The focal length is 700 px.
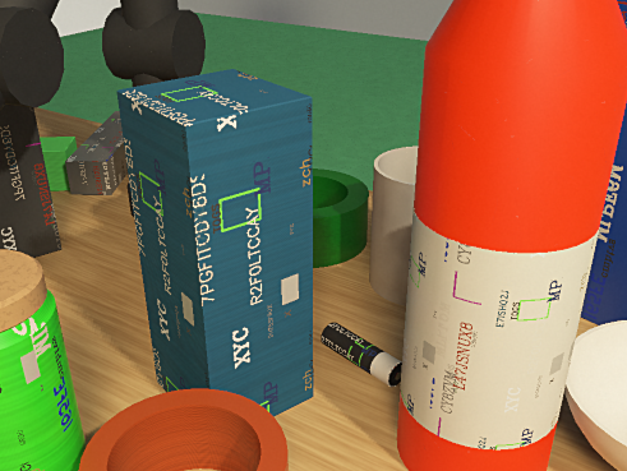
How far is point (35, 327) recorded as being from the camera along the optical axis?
31.5 cm

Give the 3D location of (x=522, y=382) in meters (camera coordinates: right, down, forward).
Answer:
(0.102, 0.072, 0.342)

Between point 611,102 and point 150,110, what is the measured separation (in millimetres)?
212

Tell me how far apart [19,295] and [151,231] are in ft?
0.342

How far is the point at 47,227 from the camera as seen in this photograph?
626 mm

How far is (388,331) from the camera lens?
0.526m

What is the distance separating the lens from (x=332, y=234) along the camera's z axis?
60.1cm

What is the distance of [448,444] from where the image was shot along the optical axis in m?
0.368

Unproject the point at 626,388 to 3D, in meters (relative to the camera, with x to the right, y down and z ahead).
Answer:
(0.198, 0.097, 0.447)

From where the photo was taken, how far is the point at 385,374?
1.509 feet

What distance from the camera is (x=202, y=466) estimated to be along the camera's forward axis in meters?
0.401

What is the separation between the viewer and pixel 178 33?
2.002 ft

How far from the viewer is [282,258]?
0.396 metres

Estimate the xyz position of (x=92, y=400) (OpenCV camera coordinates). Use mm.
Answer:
(-145, 108, 456)
